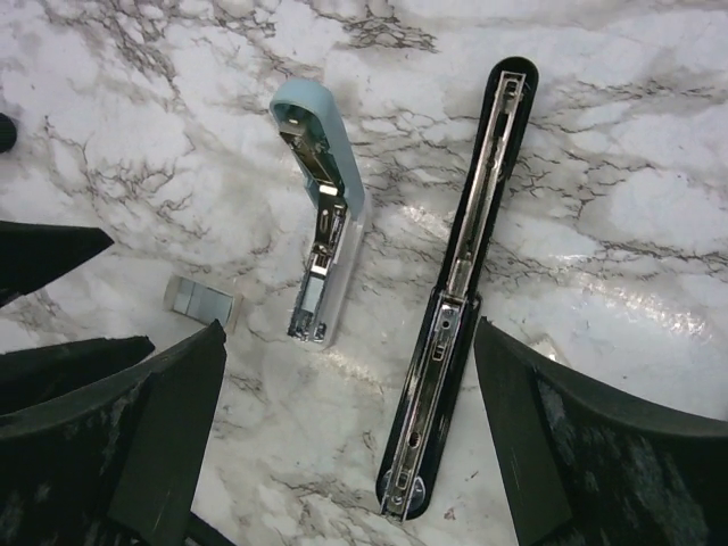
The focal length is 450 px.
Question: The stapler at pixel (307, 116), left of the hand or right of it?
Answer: left

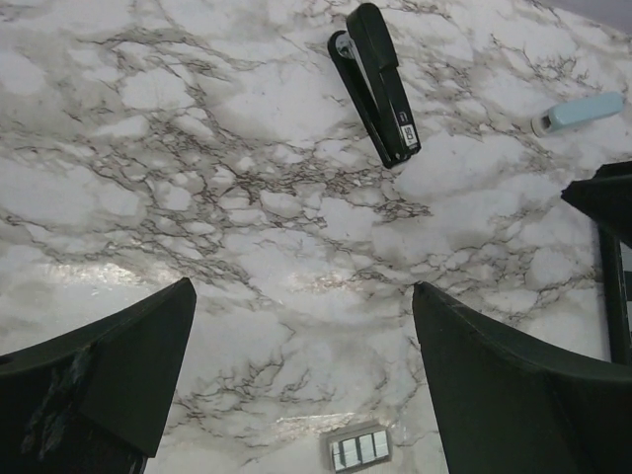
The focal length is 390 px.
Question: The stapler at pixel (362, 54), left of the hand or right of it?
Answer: right

